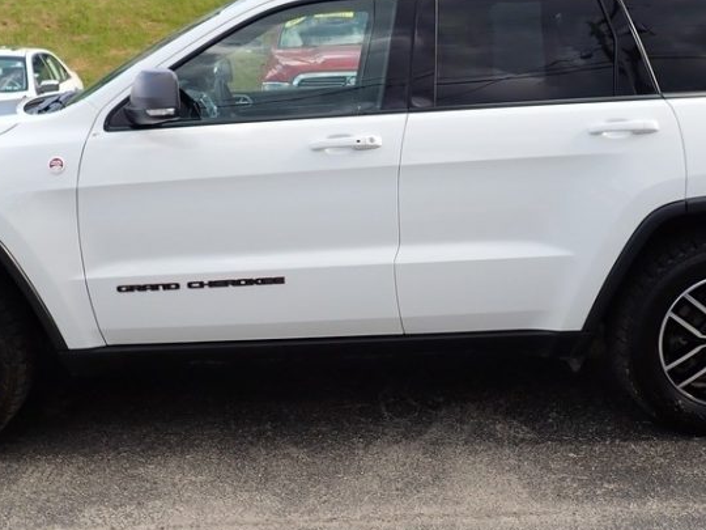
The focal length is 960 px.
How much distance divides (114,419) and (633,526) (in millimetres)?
2219

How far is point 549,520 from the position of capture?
3421mm

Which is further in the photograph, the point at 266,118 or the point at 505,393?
the point at 505,393

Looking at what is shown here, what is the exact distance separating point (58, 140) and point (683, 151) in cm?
242

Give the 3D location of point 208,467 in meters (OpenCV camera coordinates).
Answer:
(-0.57, 0.79, 3.83)

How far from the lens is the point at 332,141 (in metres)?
3.64

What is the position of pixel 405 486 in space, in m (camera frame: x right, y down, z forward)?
(0.20, 0.82, 3.66)

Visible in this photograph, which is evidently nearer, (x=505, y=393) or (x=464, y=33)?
(x=464, y=33)

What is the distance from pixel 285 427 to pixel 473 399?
35.1 inches

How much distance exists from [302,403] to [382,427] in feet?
1.45

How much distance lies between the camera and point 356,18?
151 inches

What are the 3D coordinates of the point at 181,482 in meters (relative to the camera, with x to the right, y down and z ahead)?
(-0.66, 0.82, 3.72)

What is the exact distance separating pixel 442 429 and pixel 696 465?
101 cm

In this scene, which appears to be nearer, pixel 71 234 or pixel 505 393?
pixel 71 234

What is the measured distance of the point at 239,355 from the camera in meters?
3.82

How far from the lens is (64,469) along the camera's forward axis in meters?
3.84

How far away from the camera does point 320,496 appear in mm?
3594

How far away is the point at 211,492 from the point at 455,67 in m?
1.88

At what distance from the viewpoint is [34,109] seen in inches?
160

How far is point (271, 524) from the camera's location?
341 centimetres

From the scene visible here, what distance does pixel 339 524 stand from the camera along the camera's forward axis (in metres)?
3.41
